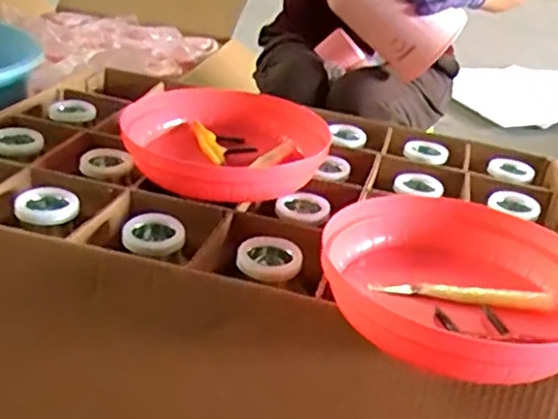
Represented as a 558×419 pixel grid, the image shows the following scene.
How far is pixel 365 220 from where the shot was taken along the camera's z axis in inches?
24.01

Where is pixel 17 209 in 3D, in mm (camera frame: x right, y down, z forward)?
(-253, 0, 643)

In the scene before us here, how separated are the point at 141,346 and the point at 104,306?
0.195 feet

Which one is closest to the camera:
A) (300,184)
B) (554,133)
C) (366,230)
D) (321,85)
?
(366,230)

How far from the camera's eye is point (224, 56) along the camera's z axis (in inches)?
58.68

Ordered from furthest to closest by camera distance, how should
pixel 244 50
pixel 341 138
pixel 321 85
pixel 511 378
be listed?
pixel 244 50, pixel 321 85, pixel 341 138, pixel 511 378

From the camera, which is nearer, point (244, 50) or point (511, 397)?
point (511, 397)

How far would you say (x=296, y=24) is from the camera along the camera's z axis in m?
1.277

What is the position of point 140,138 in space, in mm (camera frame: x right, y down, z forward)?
(-166, -86, 797)

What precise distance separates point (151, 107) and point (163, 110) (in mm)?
15

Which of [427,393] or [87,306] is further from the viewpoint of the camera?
[87,306]

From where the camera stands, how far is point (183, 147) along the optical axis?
78.9 centimetres

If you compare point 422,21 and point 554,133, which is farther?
point 554,133

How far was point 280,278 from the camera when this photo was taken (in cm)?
59.6

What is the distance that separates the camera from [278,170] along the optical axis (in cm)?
67.8

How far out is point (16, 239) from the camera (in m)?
0.587

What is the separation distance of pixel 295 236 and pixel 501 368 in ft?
0.871

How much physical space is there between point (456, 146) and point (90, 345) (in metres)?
0.535

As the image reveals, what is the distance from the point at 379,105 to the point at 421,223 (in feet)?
1.456

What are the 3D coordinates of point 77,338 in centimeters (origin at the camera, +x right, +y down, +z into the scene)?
(-20.6, 13.2, 67.7)

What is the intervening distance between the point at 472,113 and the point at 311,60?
46.14 inches

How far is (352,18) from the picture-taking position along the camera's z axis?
1024 millimetres

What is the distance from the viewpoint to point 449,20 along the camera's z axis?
3.228ft
